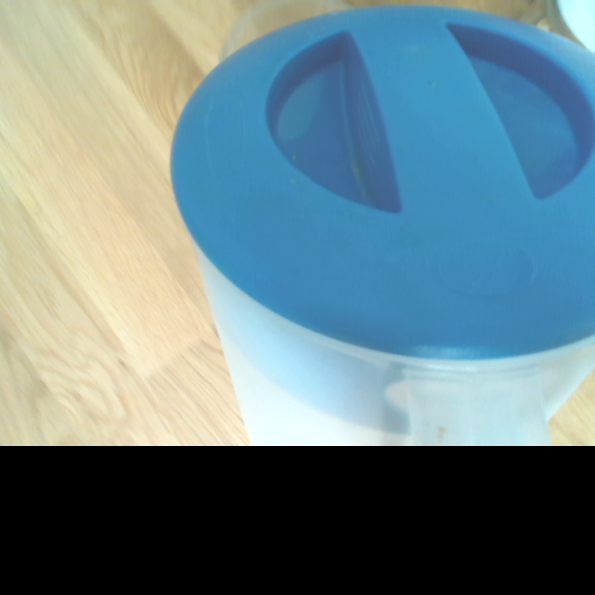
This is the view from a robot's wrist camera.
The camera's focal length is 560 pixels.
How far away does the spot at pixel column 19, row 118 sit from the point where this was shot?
Around 398 millimeters
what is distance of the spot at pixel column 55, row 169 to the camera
Around 395 millimeters
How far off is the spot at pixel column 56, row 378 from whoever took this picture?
Around 375 millimeters
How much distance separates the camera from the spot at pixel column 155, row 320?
Around 387 millimeters
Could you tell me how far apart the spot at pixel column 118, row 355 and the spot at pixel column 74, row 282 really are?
Around 58 millimeters
